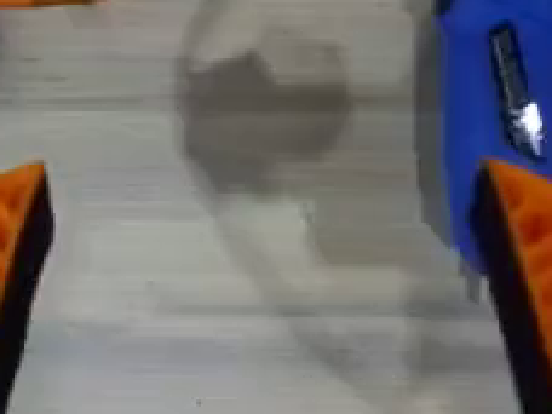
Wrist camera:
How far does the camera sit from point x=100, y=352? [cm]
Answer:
Point x=100, y=352 sits about 39.9 cm away.
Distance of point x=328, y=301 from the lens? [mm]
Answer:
About 385 mm.
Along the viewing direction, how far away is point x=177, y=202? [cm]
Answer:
That's 37.8 cm.
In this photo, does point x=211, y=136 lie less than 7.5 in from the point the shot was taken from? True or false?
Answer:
False.
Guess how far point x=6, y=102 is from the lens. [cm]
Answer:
Looks like 37.3 cm.
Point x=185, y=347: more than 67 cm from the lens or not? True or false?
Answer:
False.
